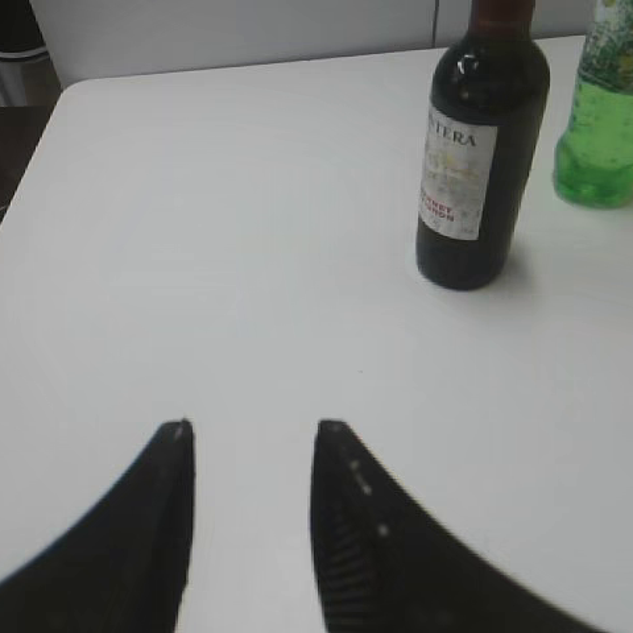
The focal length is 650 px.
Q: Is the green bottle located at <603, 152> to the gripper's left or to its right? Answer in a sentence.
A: The side of the gripper that the green bottle located at <603, 152> is on is the right.
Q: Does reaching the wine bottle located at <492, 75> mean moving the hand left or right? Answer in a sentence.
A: To center on the wine bottle located at <492, 75>, the arm must translate right.
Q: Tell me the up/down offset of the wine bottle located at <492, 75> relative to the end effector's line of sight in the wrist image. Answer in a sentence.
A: The gripper's vertical error to the wine bottle located at <492, 75>, expressed in its own frame, is 6.1 centimetres up.
